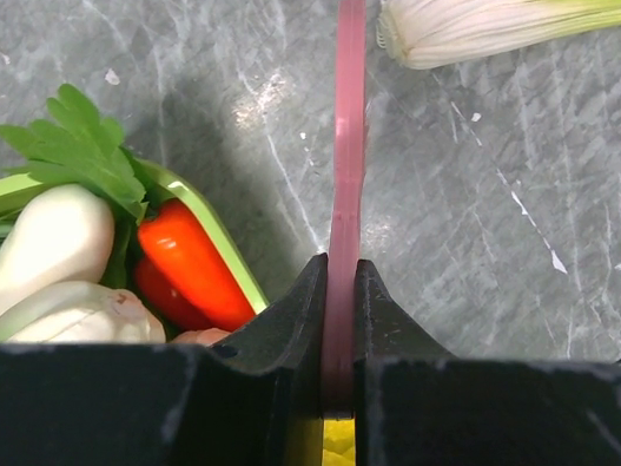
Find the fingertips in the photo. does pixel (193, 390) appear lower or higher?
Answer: lower
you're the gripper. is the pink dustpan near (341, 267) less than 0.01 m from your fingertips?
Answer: no
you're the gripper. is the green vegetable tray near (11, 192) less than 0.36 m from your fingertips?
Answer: yes
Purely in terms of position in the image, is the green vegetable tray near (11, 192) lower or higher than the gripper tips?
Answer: higher
